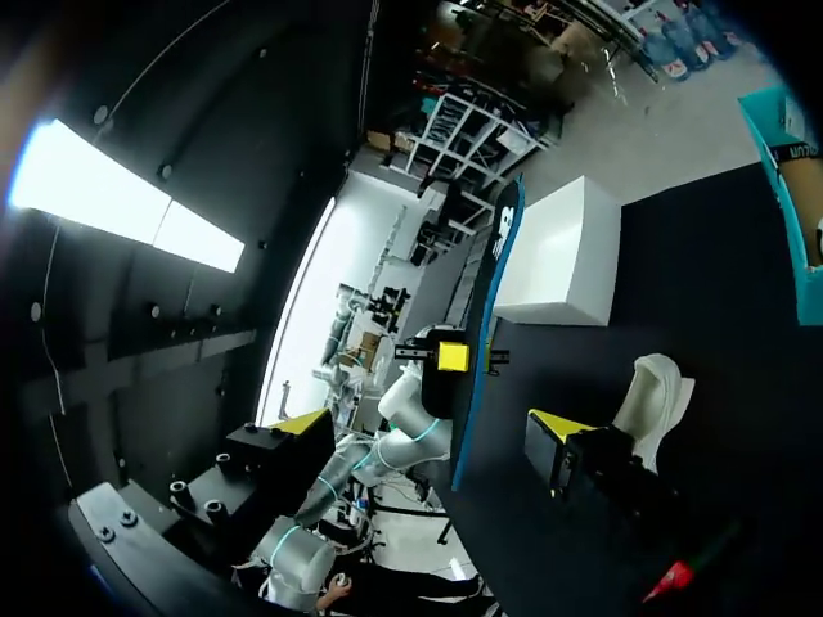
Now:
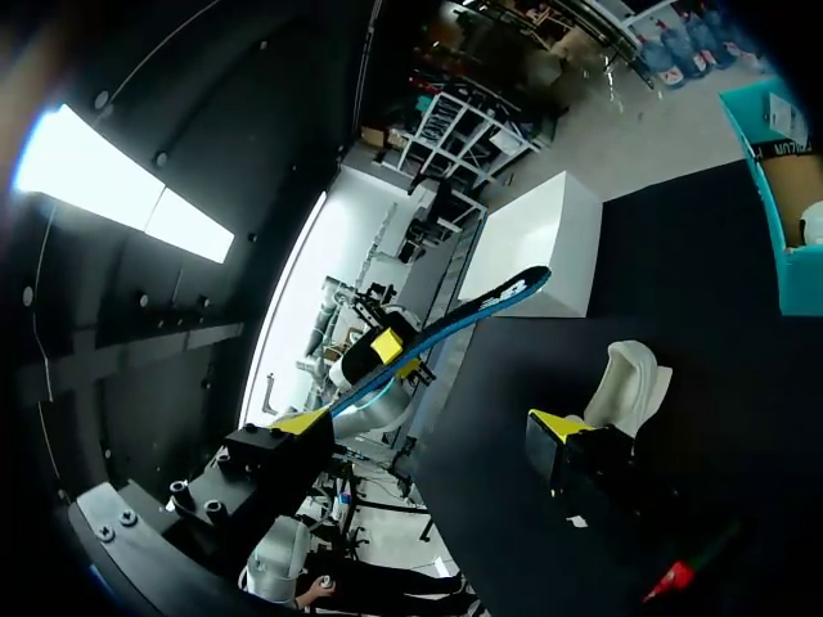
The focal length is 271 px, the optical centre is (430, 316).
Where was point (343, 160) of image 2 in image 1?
[351, 164]
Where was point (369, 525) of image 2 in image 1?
[385, 527]
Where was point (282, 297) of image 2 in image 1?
[294, 304]
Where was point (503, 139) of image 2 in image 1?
[510, 138]
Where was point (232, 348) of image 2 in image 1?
[245, 357]
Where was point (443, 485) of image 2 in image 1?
[465, 493]
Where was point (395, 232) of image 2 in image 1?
[406, 235]
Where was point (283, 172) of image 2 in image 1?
[291, 179]
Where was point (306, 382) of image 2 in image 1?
[322, 390]
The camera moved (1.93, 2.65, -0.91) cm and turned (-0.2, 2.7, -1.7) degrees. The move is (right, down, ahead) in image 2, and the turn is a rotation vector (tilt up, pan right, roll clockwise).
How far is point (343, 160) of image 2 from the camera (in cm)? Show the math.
In image 1: (351, 164)
Lens distortion: too large to triangulate
Depth ~ 439.8 cm
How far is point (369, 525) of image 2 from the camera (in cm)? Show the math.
In image 1: (385, 527)
Lens distortion: too large to triangulate
Depth ~ 324.9 cm
